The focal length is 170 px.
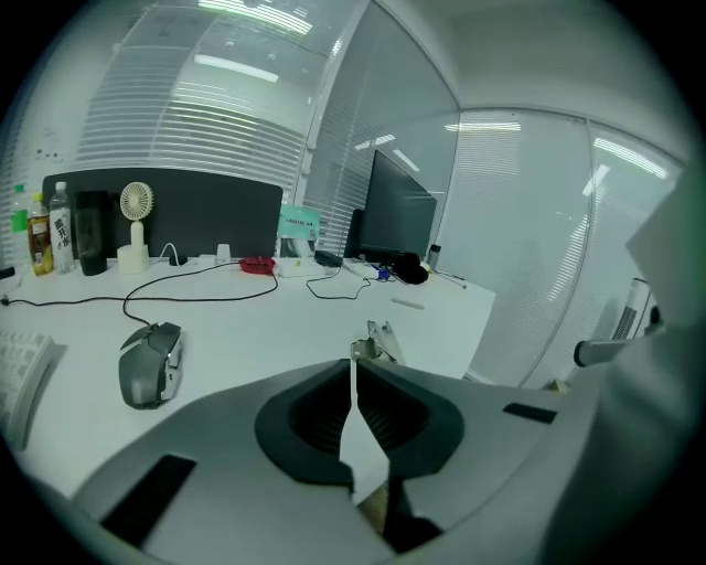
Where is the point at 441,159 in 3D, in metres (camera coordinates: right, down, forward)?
(0.718, -0.977, 1.067)

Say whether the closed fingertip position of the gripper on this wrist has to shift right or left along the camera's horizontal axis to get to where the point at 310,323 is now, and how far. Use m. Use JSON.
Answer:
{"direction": "left", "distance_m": 0.078}

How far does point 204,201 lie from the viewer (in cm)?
32.7

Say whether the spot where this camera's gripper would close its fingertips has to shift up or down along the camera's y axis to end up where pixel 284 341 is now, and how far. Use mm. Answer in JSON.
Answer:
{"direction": "down", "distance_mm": 31}

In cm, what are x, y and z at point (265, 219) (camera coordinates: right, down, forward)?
(-26.6, -19.0, 45.9)

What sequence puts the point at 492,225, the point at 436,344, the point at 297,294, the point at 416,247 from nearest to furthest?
the point at 436,344 < the point at 297,294 < the point at 416,247 < the point at 492,225

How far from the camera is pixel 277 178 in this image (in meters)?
0.482

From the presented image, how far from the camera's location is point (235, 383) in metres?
0.133

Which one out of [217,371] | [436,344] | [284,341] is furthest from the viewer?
[436,344]

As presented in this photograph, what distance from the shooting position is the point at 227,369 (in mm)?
145

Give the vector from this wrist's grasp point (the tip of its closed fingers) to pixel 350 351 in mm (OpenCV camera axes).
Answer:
(-11, 48, 118)

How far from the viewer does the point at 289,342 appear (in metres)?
0.216

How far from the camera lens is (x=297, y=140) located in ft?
1.526

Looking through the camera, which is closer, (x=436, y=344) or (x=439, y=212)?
(x=436, y=344)

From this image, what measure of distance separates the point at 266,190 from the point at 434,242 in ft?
4.519

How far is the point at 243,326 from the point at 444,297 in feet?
2.090

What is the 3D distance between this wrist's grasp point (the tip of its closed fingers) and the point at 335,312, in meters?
0.221

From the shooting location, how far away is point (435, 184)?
1.114 m

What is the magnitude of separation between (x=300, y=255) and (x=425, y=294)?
47.2 cm

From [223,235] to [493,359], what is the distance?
181.0 cm

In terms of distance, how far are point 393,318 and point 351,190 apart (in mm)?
590

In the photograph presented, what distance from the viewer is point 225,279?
0.336 meters

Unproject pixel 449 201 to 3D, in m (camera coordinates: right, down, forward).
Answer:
(0.862, -0.707, 1.274)

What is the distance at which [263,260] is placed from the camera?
459 millimetres

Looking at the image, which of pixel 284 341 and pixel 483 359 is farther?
pixel 483 359

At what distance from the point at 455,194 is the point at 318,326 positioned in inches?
62.72

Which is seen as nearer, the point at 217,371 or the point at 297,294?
the point at 217,371
